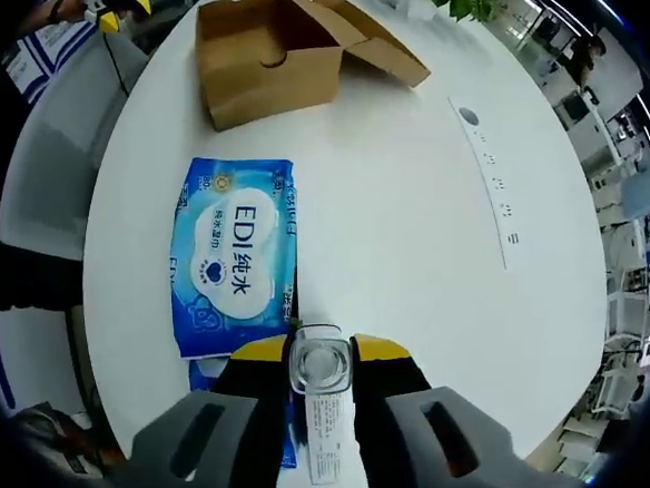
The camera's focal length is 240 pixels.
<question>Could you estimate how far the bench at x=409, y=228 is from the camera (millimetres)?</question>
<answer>240 mm.</answer>
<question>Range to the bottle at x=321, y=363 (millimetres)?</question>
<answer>94 mm.</answer>
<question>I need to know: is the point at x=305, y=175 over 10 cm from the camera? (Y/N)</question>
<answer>Y.</answer>
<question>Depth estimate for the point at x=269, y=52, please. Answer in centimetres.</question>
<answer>28.0 cm.</answer>
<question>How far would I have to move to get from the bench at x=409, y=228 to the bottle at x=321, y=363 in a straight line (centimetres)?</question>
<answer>18.5 cm.</answer>
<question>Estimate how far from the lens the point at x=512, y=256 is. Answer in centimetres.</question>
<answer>24.9 cm.</answer>
